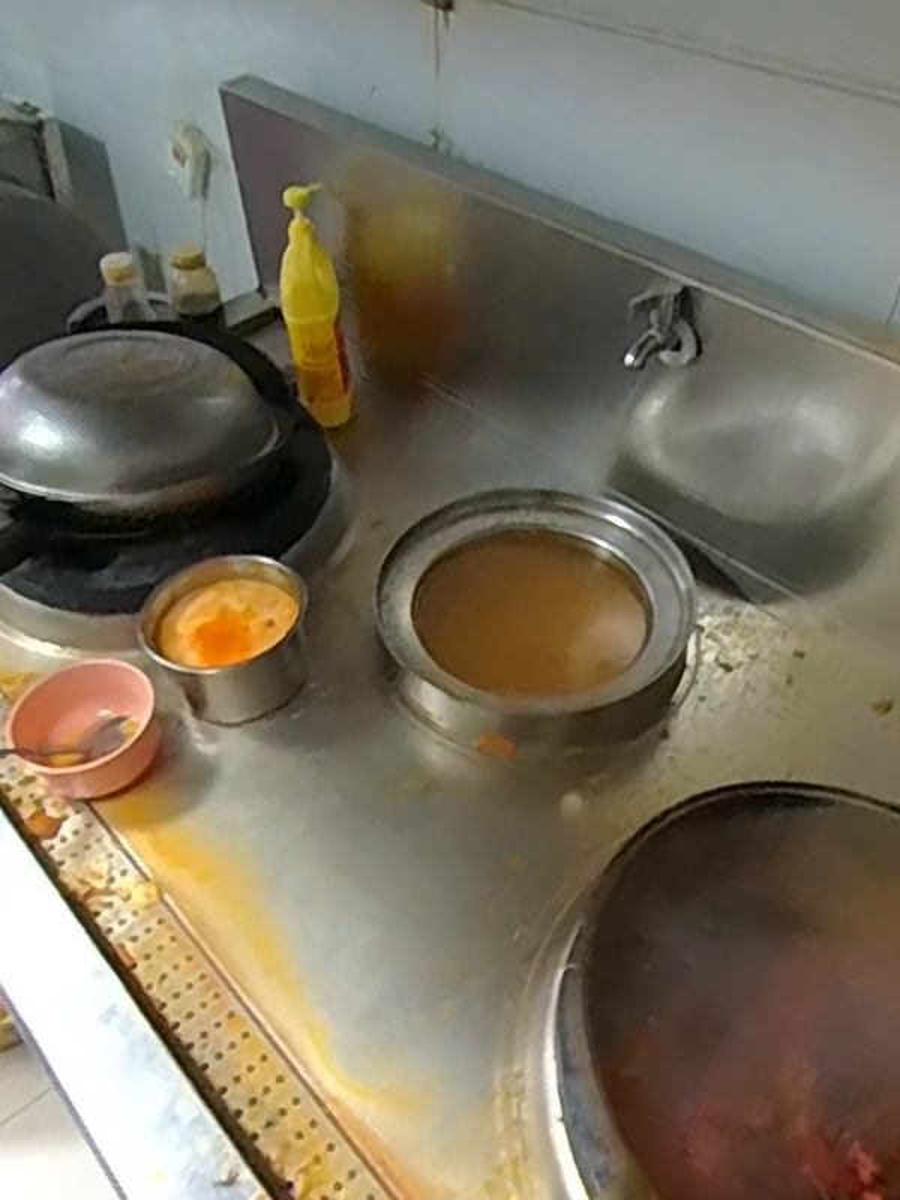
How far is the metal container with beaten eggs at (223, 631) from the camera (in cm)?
94.3
